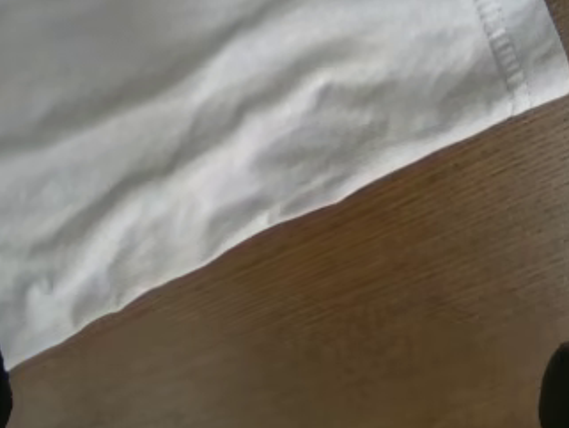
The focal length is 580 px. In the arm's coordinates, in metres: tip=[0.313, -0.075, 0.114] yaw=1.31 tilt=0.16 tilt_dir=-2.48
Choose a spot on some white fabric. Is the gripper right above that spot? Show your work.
White fabric: at (85, 50)
Where the gripper would land: (320, 141)
Offset right in the picture ≈ -0.087 m
Offset up in the picture ≈ 0.033 m
Picture right, in the arm's axes = (cos(yaw), sin(yaw)) = (cos(1.31), sin(1.31)) = (0.258, 0.966)
Picture up, in the arm's axes = (-sin(yaw), cos(yaw)) = (-0.966, 0.258)
Move = offset right × picture right + offset up × picture up = -0.087 × (0.258, 0.966) + 0.033 × (-0.966, 0.258) = (-0.054, -0.076) m
Goal = tip + move = (0.313, -0.075) + (-0.054, -0.076) = (0.259, -0.151) m
Length of the move = √((-0.054)² + (-0.076)²) = 0.093 m
Lined up (within 0.02 m)? 0.093 ≥ 0.02, so no
